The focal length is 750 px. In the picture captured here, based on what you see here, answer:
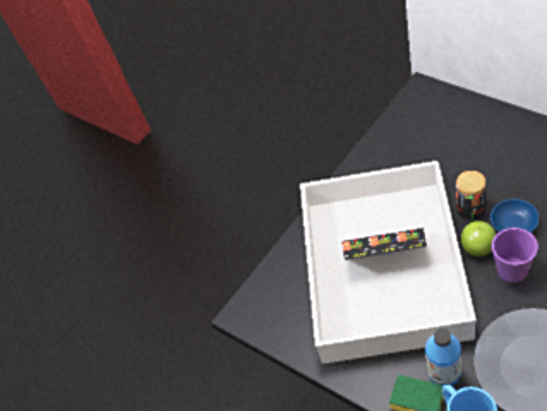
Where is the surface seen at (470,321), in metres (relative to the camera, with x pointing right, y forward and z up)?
(0.363, 1.342, -0.213)

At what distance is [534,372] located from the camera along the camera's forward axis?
1.324m

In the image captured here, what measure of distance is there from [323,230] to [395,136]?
0.314 meters

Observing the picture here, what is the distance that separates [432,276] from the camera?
150.2 centimetres

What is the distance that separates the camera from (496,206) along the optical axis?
1549 millimetres

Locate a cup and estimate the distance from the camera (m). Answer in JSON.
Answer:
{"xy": [513, 250], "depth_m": 1.473}

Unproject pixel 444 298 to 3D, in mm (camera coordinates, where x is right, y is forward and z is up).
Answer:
(343, 1463, -186)

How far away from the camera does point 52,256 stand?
2701 mm

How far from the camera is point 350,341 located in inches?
54.16

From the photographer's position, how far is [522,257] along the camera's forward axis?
147.1cm

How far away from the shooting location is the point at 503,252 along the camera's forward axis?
4.830 feet

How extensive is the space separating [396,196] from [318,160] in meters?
1.088

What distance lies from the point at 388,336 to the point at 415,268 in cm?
20.9

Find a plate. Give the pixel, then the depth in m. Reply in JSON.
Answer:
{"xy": [537, 363], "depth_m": 1.333}

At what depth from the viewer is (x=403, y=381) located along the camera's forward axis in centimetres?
134.4

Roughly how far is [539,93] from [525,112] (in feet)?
0.217

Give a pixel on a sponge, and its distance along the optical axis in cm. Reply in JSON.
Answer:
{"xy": [417, 398], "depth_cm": 131.7}
